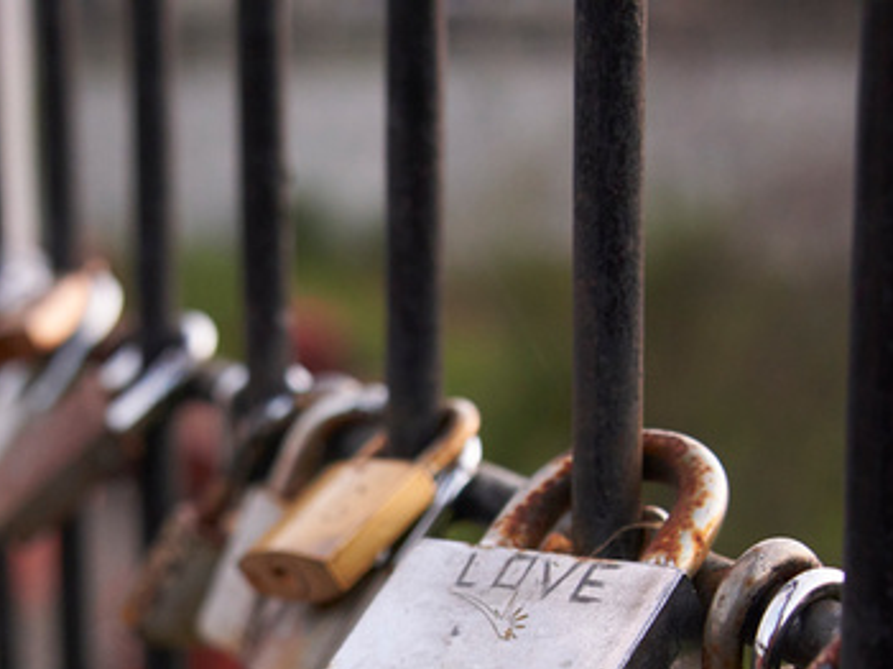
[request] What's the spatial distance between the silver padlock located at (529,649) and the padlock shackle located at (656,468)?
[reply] 4.8 centimetres
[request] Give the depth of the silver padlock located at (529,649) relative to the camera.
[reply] 36.1 centimetres
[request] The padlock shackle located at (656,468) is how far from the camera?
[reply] 39.3 centimetres
